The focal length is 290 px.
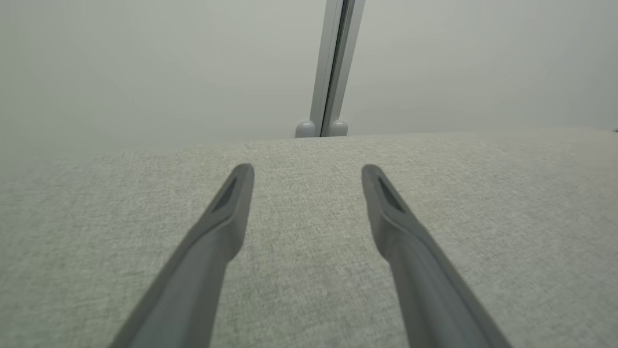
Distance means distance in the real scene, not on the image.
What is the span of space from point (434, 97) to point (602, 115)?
0.70 metres

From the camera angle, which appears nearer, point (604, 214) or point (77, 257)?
point (77, 257)

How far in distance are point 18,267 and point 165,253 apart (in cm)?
5.8

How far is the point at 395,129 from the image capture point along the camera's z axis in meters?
0.62

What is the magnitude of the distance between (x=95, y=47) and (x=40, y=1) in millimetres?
75

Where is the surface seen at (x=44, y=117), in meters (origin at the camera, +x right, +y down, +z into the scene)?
(-0.389, -0.083, 0.407)

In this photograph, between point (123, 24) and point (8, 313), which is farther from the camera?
point (123, 24)

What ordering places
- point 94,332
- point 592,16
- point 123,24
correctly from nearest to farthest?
point 94,332
point 123,24
point 592,16

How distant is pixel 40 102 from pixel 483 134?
59.1 cm

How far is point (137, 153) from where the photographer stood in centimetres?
20.9

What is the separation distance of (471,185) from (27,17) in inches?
20.91

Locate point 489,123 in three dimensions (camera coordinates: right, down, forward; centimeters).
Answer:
(46.1, -12.8, 70.1)

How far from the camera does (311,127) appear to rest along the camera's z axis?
21.67 inches

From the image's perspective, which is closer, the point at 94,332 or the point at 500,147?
the point at 94,332

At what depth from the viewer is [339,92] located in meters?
0.53

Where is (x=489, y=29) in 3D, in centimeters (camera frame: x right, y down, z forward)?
(36.7, -29.3, 53.8)

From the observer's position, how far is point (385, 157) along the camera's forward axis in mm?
230

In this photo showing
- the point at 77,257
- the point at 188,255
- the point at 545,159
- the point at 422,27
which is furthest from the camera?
the point at 422,27

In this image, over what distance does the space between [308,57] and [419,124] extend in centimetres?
31.3

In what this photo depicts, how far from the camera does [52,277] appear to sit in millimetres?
114

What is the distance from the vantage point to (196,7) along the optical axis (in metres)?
0.38

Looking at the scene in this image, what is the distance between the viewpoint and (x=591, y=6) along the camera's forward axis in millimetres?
570

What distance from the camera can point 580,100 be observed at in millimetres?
752
